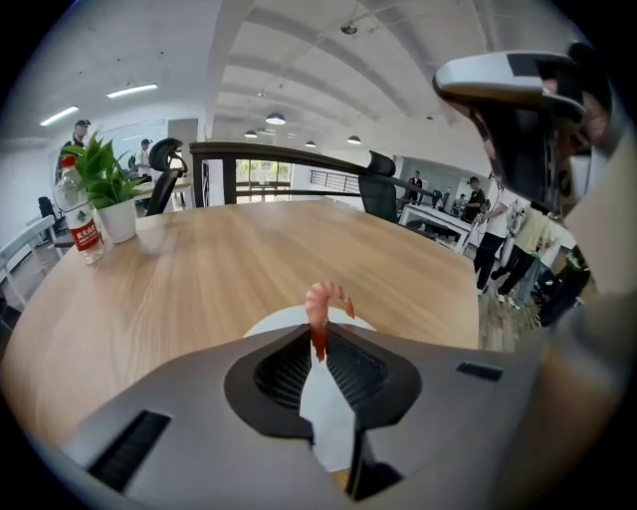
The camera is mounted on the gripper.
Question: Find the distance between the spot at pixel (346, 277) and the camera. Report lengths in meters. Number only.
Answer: 0.256

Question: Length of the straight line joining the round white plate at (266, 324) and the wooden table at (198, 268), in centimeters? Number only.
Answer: 16.5

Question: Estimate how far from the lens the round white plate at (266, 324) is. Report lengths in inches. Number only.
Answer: 5.9

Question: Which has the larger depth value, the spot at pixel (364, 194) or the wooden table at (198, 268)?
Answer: spot at pixel (364, 194)

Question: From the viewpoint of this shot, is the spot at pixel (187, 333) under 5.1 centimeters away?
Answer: no

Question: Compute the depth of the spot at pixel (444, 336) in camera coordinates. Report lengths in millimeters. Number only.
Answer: 159

